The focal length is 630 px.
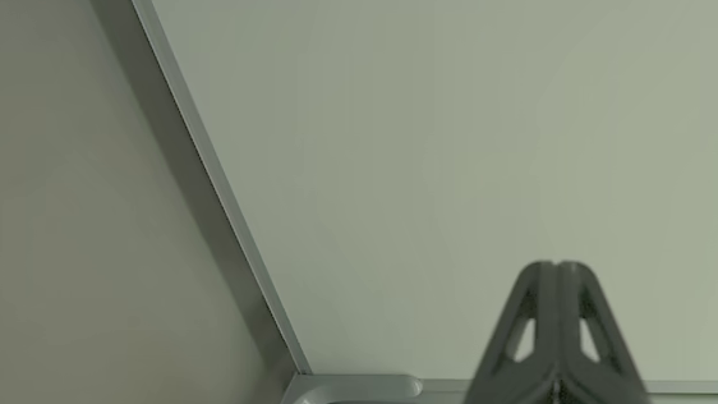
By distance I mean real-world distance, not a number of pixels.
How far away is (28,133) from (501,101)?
0.449 m

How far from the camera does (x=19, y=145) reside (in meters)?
0.678

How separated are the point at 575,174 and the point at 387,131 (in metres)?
0.209

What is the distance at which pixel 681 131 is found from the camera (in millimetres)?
599

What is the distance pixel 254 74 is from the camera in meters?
0.722

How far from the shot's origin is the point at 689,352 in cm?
71.1

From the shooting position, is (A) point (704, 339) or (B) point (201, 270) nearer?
(A) point (704, 339)

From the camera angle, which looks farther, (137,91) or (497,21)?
(137,91)

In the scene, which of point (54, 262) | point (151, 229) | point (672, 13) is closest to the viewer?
point (672, 13)

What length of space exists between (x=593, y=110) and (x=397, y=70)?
20.4 centimetres

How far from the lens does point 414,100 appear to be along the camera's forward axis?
0.682 metres

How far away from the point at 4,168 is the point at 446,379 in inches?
21.38

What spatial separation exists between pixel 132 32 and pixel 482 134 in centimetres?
42.6

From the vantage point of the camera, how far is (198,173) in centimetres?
86.4

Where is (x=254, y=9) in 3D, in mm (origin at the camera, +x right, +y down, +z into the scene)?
(-95, -187, 689)

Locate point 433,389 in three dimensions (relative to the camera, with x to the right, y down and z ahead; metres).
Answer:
(0.101, 0.265, 0.874)

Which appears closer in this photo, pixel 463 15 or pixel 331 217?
pixel 463 15

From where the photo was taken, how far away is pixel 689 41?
55.9cm

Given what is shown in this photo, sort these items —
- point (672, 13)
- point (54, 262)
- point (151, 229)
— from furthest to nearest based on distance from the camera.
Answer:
point (151, 229)
point (54, 262)
point (672, 13)

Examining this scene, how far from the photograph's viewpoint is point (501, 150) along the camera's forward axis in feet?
2.222

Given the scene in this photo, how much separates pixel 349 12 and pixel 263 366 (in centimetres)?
56.0

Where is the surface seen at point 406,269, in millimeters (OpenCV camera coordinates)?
(59, 82, 788)

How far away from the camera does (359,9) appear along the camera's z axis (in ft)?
2.153
